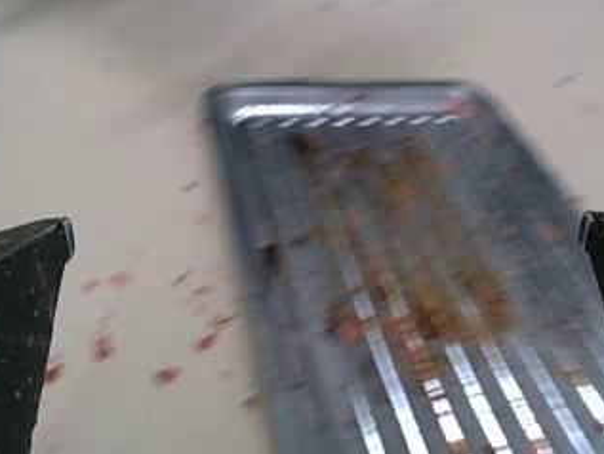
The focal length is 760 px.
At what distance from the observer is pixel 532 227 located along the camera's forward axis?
0.304 m

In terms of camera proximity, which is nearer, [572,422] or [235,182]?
[572,422]

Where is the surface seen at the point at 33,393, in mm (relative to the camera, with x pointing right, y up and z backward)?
(-31, -19, -88)

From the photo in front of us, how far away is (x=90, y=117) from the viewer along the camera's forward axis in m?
0.323

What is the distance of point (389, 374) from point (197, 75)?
0.188 meters

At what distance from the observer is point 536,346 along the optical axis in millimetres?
257

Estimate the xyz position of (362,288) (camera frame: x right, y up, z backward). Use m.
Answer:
(0.021, -0.021, -0.266)

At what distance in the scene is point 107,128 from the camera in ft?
1.047

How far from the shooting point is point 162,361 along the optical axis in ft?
0.775

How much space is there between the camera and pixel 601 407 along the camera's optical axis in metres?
0.240

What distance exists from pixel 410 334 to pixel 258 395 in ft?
0.184

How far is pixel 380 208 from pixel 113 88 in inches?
5.38

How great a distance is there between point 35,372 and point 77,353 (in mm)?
152

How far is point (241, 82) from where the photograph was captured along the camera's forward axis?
13.58 inches

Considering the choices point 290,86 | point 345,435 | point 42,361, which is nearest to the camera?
point 42,361

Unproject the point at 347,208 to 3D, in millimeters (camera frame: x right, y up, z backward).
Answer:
(18, 8, -298)

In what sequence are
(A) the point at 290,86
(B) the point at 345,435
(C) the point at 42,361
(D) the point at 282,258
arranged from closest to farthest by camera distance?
(C) the point at 42,361 < (B) the point at 345,435 < (D) the point at 282,258 < (A) the point at 290,86

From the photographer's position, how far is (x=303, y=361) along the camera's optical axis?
23.8cm

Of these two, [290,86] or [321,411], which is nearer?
[321,411]

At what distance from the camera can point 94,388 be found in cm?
22.6

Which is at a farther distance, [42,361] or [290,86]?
[290,86]

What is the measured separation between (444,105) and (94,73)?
0.168m

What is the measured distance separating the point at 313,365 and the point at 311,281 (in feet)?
0.122
